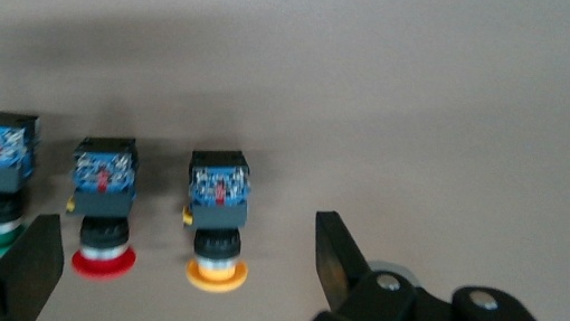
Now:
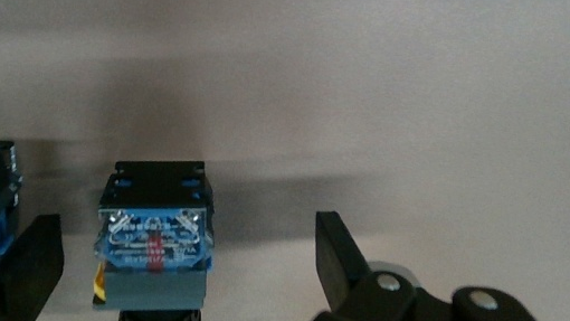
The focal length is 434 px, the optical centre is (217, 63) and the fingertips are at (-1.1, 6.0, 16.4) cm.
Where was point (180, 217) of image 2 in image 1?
[234, 173]
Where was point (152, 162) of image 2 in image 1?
[213, 149]
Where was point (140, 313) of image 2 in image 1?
[207, 231]
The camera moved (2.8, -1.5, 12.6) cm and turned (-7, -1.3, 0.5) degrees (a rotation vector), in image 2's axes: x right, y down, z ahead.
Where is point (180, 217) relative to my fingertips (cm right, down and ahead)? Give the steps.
Same point in image 1: (234, 173)
Lens distortion: small
With the camera's turn undone = (234, 173) rotated by (7, 1.3, -0.5) degrees = (244, 118)
Parallax in y = 118 - 217 = -99 px
Pixels from centre = 118 - 63 = 55 px
Depth = (focal length · move down - pixels from centre · move ahead) / parallax = (434 · (-1.5) - 55 · 12.6) / (-99) = (-651 - 693) / (-99) = -1344 / (-99) = 13.6 cm
Right of the camera = (x - centre x) · depth / focal length = (180 - 217) · 13.6 / 434 = -1.2 cm
Down from the camera = (y - centre y) · depth / focal length = (217 - 63) · 13.6 / 434 = 4.8 cm
Offset = (right, down, depth) - fingertips = (-1.2, 4.8, 13.6) - (-1.1, 6.0, 16.4) = (-0.1, -1.2, -2.8) cm
Between the fingers? maybe
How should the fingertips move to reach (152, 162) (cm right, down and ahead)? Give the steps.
Same point in image 1: (213, 149)
Lens distortion: small
With the camera's turn undone = (213, 149) rotated by (7, 1.3, -0.5) degrees = (223, 95)
Parallax in x = 223 - 152 = 71 px
Pixels from centre = 223 - 217 = 6 px
Depth = (focal length · move right - pixels from centre · move ahead) / parallax = (434 · 2.8 - 6 · 12.6) / 71 = (1215.2 - 75.6) / 71 = 1139.6 / 71 = 16.1 cm
Right of the camera = (x - centre x) · depth / focal length = (152 - 217) · 16.1 / 434 = -2.4 cm
Down from the camera = (y - centre y) · depth / focal length = (162 - 63) · 16.1 / 434 = 3.7 cm
Offset = (right, down, depth) - fingertips = (-2.4, 3.7, 16.1) - (-1.1, 6.0, 16.4) = (-1.3, -2.3, -0.3) cm
Between the fingers? no
